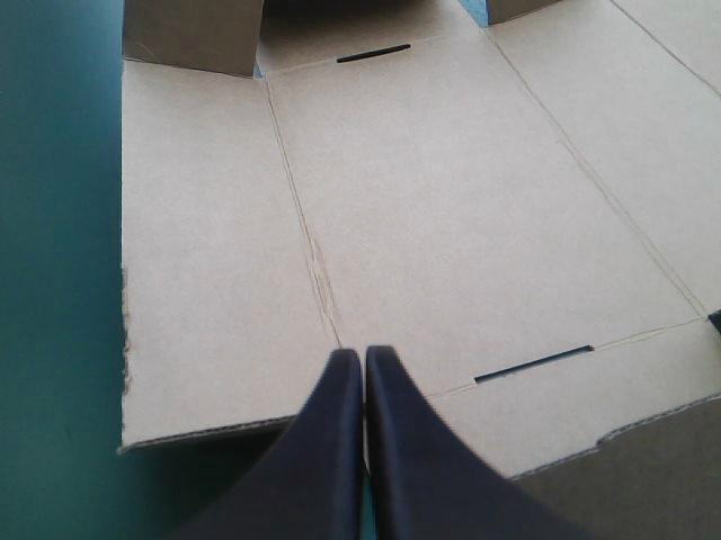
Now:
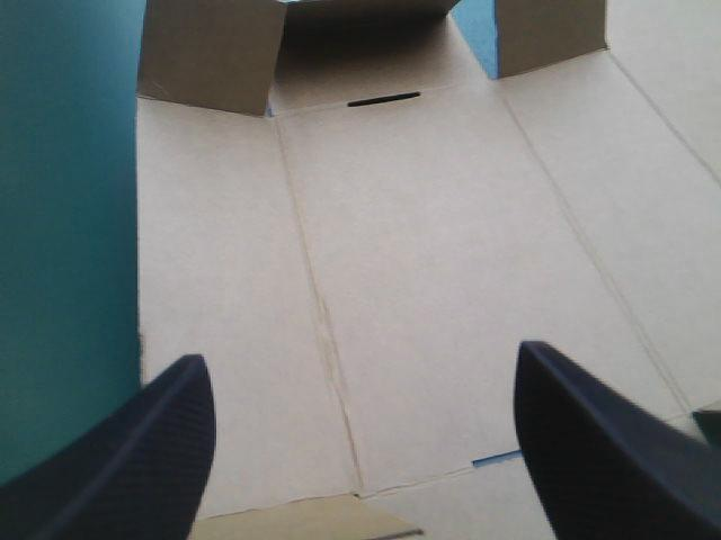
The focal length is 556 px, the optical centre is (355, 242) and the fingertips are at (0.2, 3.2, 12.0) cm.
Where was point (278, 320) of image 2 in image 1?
[267, 258]
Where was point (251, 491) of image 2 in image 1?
[239, 411]
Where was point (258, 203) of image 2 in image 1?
[247, 152]
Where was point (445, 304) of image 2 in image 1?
[442, 234]
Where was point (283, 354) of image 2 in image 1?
[273, 288]
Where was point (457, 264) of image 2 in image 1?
[454, 197]
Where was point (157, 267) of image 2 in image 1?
[140, 208]
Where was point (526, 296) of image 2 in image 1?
[526, 220]
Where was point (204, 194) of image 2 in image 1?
[190, 144]
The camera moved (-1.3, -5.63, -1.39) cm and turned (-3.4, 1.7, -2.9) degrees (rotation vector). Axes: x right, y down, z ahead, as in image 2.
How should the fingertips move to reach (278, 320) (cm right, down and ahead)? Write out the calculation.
Match in image 1: (267, 258)
Lens distortion: small
Without the rotation = (267, 258) rotated by (3.4, -1.7, 2.9) degrees = (250, 220)
Parallax in y = 220 - 320 = -100 px
Pixels from centre = 220 - 242 = -22 px
Depth = (focal length * move down - pixels from centre * move ahead) / parallax = (556 * (-5.63) - (-22) * (-1.39)) / (-100) = (-3130.28 - 30.58) / (-100) = -3160.86 / (-100) = 31.6 cm
Right of the camera = (x - centre x) * depth / focal length = (278 - 355) * 31.6 / 556 = -4.4 cm
Down from the camera = (y - centre y) * depth / focal length = (320 - 242) * 31.6 / 556 = 4.4 cm
Offset = (right, down, depth) - fingertips = (-4.4, 4.4, 31.6) - (0.2, 3.2, 12.0) = (-4.6, 1.2, 19.6) cm
Between the fingers? no
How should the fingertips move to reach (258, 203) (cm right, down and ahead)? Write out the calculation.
Match in image 1: (247, 152)
Lens distortion: small
Without the rotation = (247, 152) rotated by (3.4, -1.7, 2.9) degrees = (234, 111)
Parallax in y = 111 - 203 = -92 px
Pixels from centre = 111 - 242 = -131 px
Depth = (focal length * move down - pixels from centre * move ahead) / parallax = (556 * (-5.63) - (-131) * (-1.39)) / (-92) = (-3130.28 - 182.09) / (-92) = -3312.37 / (-92) = 36.0 cm
Right of the camera = (x - centre x) * depth / focal length = (258 - 355) * 36.0 / 556 = -6.3 cm
Down from the camera = (y - centre y) * depth / focal length = (203 - 242) * 36.0 / 556 = -2.5 cm
Offset = (right, down, depth) - fingertips = (-6.3, -2.5, 36.0) - (0.2, 3.2, 12.0) = (-6.5, -5.7, 24.0) cm
Between the fingers? no
